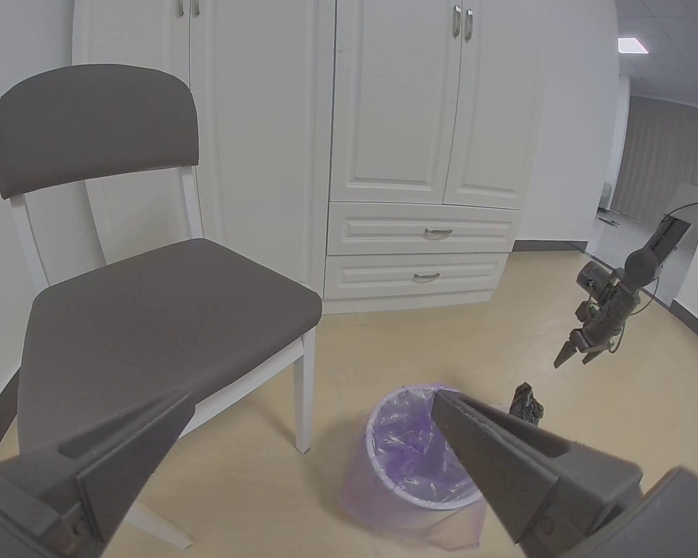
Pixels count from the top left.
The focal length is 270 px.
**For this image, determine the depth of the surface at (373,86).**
65.6 cm

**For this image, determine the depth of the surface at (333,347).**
89.0 cm

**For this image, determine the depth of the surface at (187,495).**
41.2 cm

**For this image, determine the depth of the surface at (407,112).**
71.7 cm

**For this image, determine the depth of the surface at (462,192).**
89.2 cm

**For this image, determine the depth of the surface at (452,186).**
87.2 cm

